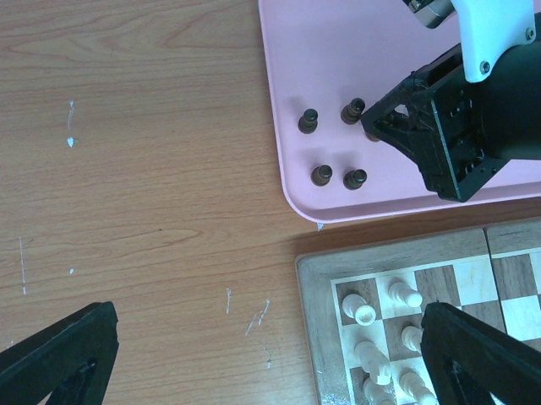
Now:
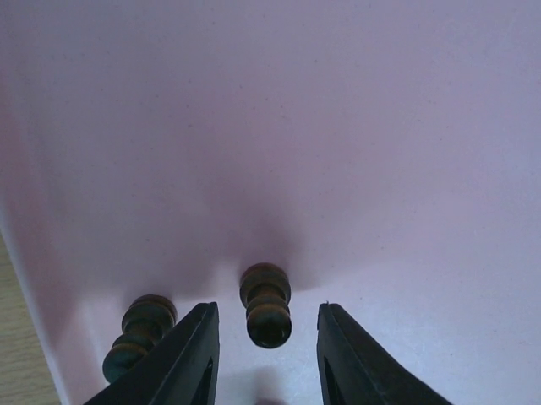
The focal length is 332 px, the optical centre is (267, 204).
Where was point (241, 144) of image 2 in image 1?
[343, 65]
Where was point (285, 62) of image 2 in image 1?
[358, 41]
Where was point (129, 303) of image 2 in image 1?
[298, 119]
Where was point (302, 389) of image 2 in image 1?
[365, 163]
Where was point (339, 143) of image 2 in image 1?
[377, 66]
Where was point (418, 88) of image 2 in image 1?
[404, 50]
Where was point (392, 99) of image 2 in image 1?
[395, 53]
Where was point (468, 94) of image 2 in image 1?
[422, 53]
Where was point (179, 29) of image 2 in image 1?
[324, 30]
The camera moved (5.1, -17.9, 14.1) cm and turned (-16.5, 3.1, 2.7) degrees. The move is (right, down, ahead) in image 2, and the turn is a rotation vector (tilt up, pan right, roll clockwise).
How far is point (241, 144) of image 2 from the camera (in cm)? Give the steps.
Same point in image 1: (343, 65)
Lens distortion: small
Without the rotation = (343, 65) rotated by (16.5, -3.1, -2.7) degrees = (326, -68)
Disparity in y = -68 - 144 = -212 px
Pixels from centre = -68 - 204 = -272 px
Depth = (focal length * move down - pixels from centre * move ahead) / disparity = (332 * (-17.9) - (-272) * 14.1) / (-212) = (-5942.8 - (-3835.2)) / (-212) = -2107.6 / (-212) = 9.9 cm
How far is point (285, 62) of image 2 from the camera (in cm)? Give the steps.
Same point in image 1: (358, 41)
Lens distortion: small
Without the rotation = (358, 41) rotated by (16.5, -3.1, -2.7) degrees = (345, -103)
Disparity in y = -103 - 62 = -165 px
Pixels from centre = -103 - 204 = -307 px
Depth = (focal length * move down - pixels from centre * move ahead) / disparity = (332 * (-17.9) - (-307) * 14.1) / (-165) = (-5942.8 - (-4328.7)) / (-165) = -1614.1 / (-165) = 9.8 cm
